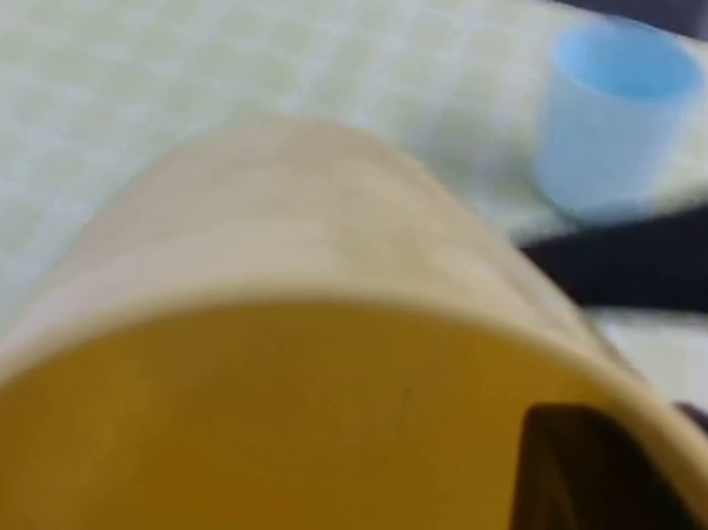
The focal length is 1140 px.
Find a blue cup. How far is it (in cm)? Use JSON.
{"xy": [626, 85], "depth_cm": 63.9}
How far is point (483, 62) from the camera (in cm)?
79.2
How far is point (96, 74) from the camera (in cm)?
76.9
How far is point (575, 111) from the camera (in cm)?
60.5
